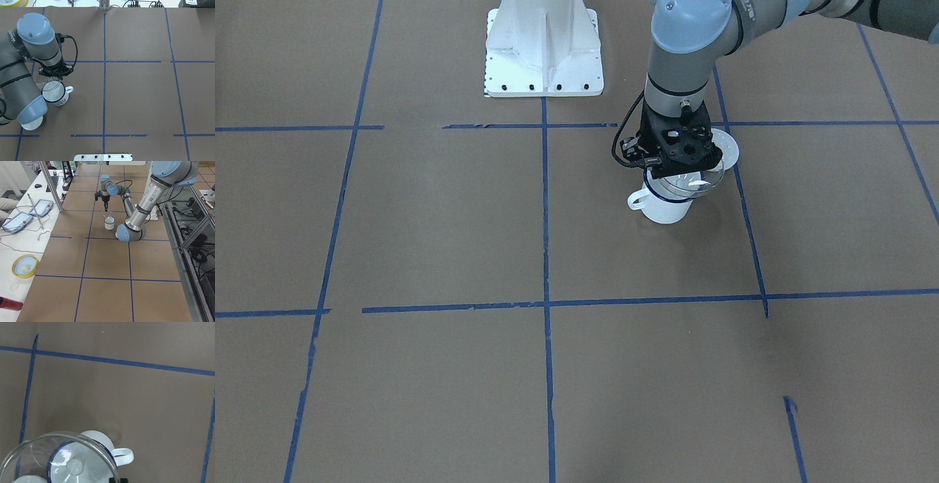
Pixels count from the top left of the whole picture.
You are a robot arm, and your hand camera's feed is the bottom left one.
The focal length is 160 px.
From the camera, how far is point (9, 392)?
35.4 cm

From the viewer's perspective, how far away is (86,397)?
339 millimetres

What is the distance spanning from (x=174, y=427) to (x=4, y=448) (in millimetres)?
379

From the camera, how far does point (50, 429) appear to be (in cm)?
34.6

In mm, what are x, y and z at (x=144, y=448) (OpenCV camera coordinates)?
(78, 96, 330)

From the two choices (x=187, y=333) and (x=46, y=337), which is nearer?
(x=187, y=333)

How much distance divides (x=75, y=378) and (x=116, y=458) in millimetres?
187

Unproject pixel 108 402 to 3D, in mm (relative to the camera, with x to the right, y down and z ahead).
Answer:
(2, -2, 335)

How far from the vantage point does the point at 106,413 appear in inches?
13.22

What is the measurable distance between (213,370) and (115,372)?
0.199 metres

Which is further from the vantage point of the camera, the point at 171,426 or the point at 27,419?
the point at 27,419

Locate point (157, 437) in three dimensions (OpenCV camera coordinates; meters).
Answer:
(0.105, 0.072, 0.327)

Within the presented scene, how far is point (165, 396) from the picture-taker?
1.066 ft

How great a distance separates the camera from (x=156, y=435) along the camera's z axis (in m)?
0.327

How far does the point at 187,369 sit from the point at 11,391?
1.271 ft

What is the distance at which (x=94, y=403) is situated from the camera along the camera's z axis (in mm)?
338

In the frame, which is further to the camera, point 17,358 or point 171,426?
point 17,358

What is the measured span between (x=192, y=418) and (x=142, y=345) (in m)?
0.185

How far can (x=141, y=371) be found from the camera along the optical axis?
1.079 feet

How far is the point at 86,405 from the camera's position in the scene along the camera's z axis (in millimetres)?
339

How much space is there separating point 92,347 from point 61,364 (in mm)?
76
